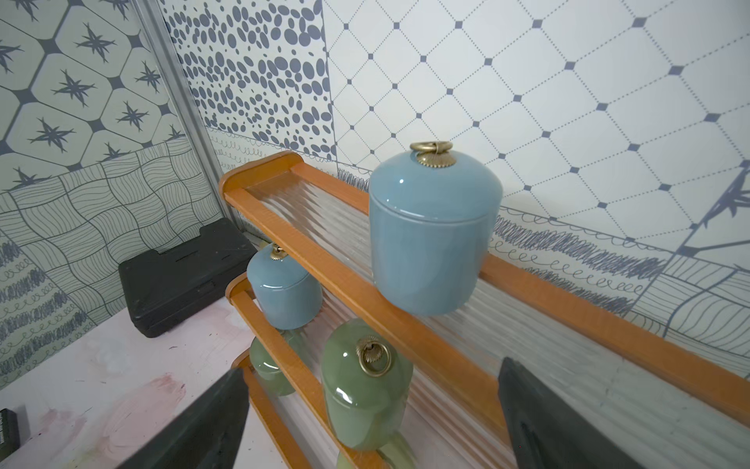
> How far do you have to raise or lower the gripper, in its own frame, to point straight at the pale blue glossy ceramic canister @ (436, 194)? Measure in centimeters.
4.4 cm up
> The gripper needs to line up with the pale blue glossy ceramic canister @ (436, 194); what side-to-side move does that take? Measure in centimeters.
3.1 cm to the right
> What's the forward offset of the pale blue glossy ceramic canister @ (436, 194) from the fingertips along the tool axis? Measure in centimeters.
6.1 cm
